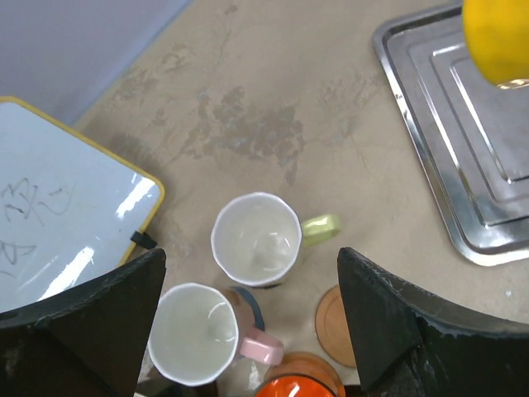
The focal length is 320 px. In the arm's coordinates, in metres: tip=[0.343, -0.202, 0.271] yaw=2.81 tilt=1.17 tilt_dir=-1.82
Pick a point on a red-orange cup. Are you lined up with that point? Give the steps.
Red-orange cup: at (302, 385)
Spot straight below the gripper: (299, 290)
Error right in the image ≈ 0.008 m
Error up in the image ≈ -0.083 m
Image right, in the arm's axes = (cos(yaw), sin(yaw)) = (cos(2.81), sin(2.81)) = (-0.946, 0.326)
Image up, in the arm's axes = (-sin(yaw), cos(yaw)) = (-0.326, -0.946)
Move = error right × image right + error up × image up = 0.008 × (-0.946, 0.326) + (-0.083) × (-0.326, -0.946) = (0.019, 0.081) m
New position = tip + move = (0.343, -0.202) + (0.019, 0.081) = (0.362, -0.121) m
Distance to move = √(0.019² + 0.081²) = 0.083 m
Lined up (within 0.02 m)? 0.083 ≥ 0.02, so no
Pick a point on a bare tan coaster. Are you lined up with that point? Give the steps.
Bare tan coaster: at (332, 314)
Spot straight below the gripper: (299, 290)
Error right in the image ≈ 0.038 m
Error up in the image ≈ -0.027 m
Image right, in the arm's axes = (cos(yaw), sin(yaw)) = (cos(2.81), sin(2.81)) = (-0.946, 0.326)
Image up, in the arm's axes = (-sin(yaw), cos(yaw)) = (-0.326, -0.946)
Move = error right × image right + error up × image up = 0.038 × (-0.946, 0.326) + (-0.027) × (-0.326, -0.946) = (-0.027, 0.038) m
New position = tip + move = (0.343, -0.202) + (-0.027, 0.038) = (0.316, -0.164) m
Distance to move = √((-0.027)² + 0.038²) = 0.047 m
Lined up (within 0.02 m)? 0.047 ≥ 0.02, so no
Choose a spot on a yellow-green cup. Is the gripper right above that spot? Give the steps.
Yellow-green cup: at (254, 240)
Spot straight below the gripper: (299, 290)
Error right in the image ≈ -0.047 m
Error up in the image ≈ 0.056 m
Image right, in the arm's axes = (cos(yaw), sin(yaw)) = (cos(2.81), sin(2.81)) = (-0.946, 0.326)
Image up, in the arm's axes = (-sin(yaw), cos(yaw)) = (-0.326, -0.946)
Move = error right × image right + error up × image up = -0.047 × (-0.946, 0.326) + 0.056 × (-0.326, -0.946) = (0.026, -0.068) m
New position = tip + move = (0.343, -0.202) + (0.026, -0.068) = (0.369, -0.270) m
Distance to move = √(0.026² + (-0.068)²) = 0.073 m
Lined up (within 0.02 m)? 0.073 ≥ 0.02, so no
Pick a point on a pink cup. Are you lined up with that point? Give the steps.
Pink cup: at (194, 333)
Spot straight below the gripper: (299, 290)
Error right in the image ≈ -0.110 m
Error up in the image ≈ -0.047 m
Image right, in the arm's axes = (cos(yaw), sin(yaw)) = (cos(2.81), sin(2.81)) = (-0.946, 0.326)
Image up, in the arm's axes = (-sin(yaw), cos(yaw)) = (-0.326, -0.946)
Move = error right × image right + error up × image up = -0.110 × (-0.946, 0.326) + (-0.047) × (-0.326, -0.946) = (0.119, 0.009) m
New position = tip + move = (0.343, -0.202) + (0.119, 0.009) = (0.462, -0.193) m
Distance to move = √(0.119² + 0.009²) = 0.119 m
Lined up (within 0.02 m)? 0.119 ≥ 0.02, so no
